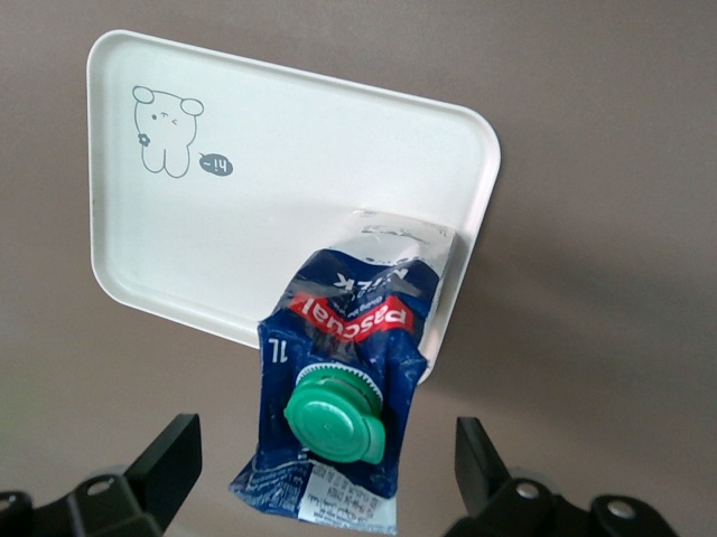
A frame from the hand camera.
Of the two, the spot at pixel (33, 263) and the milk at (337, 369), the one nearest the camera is the milk at (337, 369).
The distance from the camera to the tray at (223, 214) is 0.347 m.
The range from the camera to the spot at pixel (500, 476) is 0.114 m.
